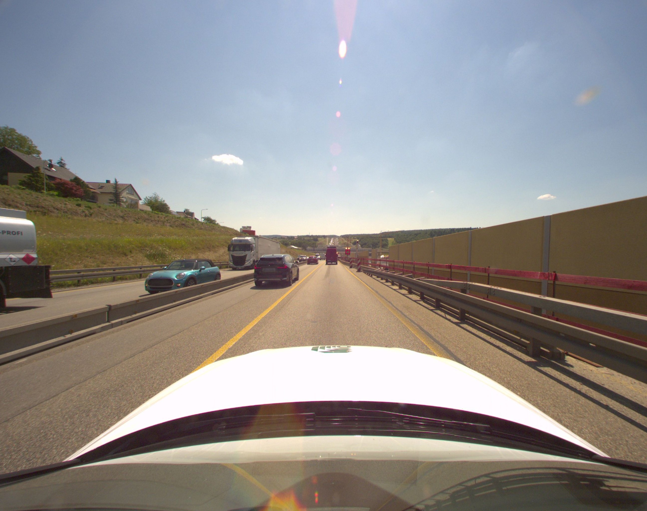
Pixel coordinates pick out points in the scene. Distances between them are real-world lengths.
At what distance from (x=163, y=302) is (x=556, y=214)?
13.3m

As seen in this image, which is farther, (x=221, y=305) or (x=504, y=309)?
(x=221, y=305)

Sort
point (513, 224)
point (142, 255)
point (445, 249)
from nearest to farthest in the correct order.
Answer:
point (513, 224), point (445, 249), point (142, 255)

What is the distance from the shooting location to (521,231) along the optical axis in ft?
33.3

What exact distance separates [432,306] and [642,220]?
18.4 feet

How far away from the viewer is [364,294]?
9390 mm

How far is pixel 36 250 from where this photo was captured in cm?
739

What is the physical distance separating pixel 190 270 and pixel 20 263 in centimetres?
479

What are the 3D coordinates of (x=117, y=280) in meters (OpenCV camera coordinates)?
(-12.85, 1.62, 14.80)

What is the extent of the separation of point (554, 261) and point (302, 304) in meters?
9.06

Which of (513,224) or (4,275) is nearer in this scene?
(4,275)

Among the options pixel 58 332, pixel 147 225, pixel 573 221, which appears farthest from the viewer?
pixel 147 225

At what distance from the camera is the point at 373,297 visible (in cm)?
863

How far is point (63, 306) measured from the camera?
7.62 metres

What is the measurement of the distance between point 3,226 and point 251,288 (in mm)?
7565

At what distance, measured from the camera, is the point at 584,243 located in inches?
300

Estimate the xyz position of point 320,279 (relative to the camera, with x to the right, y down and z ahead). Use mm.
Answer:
(-481, 1593, 15265)

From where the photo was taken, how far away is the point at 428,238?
20127 millimetres

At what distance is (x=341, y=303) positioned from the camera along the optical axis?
7578 millimetres

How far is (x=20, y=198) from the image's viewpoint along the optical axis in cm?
3087

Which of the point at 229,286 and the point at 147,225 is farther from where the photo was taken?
the point at 147,225

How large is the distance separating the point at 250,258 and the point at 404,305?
23.0 metres

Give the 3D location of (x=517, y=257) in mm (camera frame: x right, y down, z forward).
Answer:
(8114, 162, 10384)
